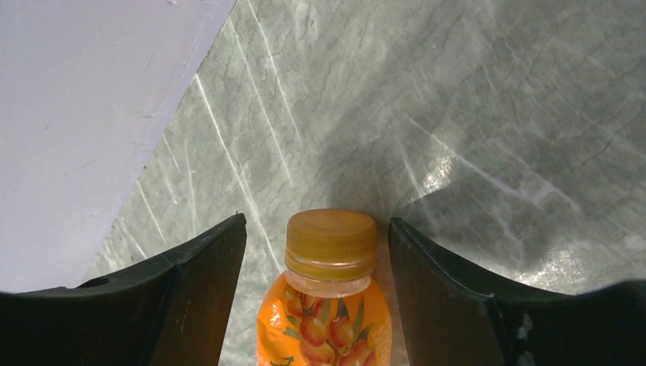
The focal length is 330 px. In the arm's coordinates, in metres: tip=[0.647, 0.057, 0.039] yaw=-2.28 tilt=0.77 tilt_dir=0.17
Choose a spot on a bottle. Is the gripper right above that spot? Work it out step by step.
Bottle: pixel (324, 323)
Spot straight below the gripper: (316, 223)
Offset right in the image ≈ 0.021 m
Offset up in the image ≈ -0.028 m
Image right, in the arm's axes = (cos(yaw), sin(yaw)) = (cos(-2.28), sin(-2.28)) = (-0.651, -0.759)
Image up, in the arm's axes = (-sin(yaw), cos(yaw)) = (0.759, -0.651)
Move = offset right × image right + offset up × image up = 0.021 × (-0.651, -0.759) + (-0.028) × (0.759, -0.651) = (-0.035, 0.002) m
New position = tip + move = (0.647, 0.057) + (-0.035, 0.002) = (0.612, 0.059) m
Length of the move = √((-0.035)² + 0.002²) = 0.035 m
Lined up (within 0.02 m)? 0.035 ≥ 0.02, so no
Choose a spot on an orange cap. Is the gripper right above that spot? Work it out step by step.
Orange cap: pixel (330, 253)
Spot straight below the gripper: (316, 223)
Offset right in the image ≈ 0.017 m
Offset up in the image ≈ -0.003 m
Image right, in the arm's axes = (cos(yaw), sin(yaw)) = (cos(-2.28), sin(-2.28)) = (-0.651, -0.759)
Image up, in the arm's axes = (-sin(yaw), cos(yaw)) = (0.759, -0.651)
Move = offset right × image right + offset up × image up = 0.017 × (-0.651, -0.759) + (-0.003) × (0.759, -0.651) = (-0.013, -0.011) m
New position = tip + move = (0.647, 0.057) + (-0.013, -0.011) = (0.634, 0.046) m
Length of the move = √((-0.013)² + (-0.011)²) = 0.017 m
Lined up (within 0.02 m)? 0.017 < 0.02, so yes
